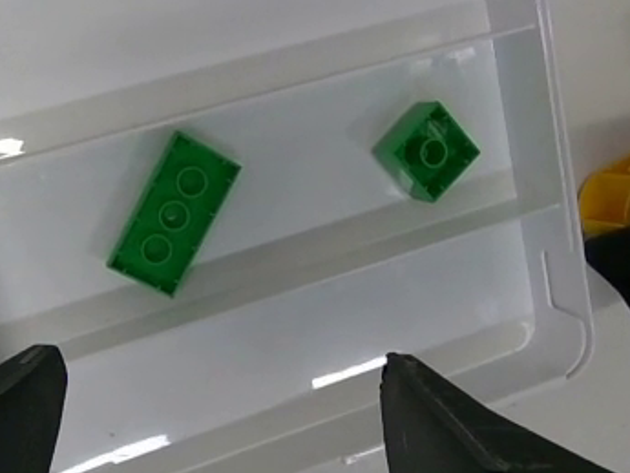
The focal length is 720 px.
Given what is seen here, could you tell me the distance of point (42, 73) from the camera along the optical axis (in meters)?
0.28

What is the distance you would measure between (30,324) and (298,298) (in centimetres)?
12.1

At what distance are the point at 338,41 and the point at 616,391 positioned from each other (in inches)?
9.87

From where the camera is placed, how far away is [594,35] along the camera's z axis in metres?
0.38

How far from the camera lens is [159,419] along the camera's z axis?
0.32 m

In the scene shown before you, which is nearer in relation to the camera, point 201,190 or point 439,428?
point 439,428

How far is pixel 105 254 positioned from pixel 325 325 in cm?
10.9

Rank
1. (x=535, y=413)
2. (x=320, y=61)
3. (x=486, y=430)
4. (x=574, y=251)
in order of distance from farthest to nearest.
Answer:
(x=535, y=413), (x=574, y=251), (x=320, y=61), (x=486, y=430)

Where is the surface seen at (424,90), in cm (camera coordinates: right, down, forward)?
(5.0, -6.7, 34.3)

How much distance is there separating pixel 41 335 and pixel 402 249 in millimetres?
171

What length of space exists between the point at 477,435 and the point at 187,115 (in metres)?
0.23

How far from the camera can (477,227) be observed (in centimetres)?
36.1

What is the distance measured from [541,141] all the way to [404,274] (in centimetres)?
8.7

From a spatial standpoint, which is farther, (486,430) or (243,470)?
(243,470)

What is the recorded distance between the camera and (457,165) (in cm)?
33.1

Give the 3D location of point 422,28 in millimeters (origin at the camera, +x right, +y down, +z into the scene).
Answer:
(48, -94, 338)

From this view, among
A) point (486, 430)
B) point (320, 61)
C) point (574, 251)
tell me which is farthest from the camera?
point (574, 251)

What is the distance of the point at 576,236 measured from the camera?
341 mm

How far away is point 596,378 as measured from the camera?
407 mm

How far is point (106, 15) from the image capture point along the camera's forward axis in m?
0.29

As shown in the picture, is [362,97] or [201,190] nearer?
[201,190]

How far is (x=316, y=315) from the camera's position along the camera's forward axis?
34.0 centimetres

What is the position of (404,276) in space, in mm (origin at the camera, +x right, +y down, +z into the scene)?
(43, 20, 353)
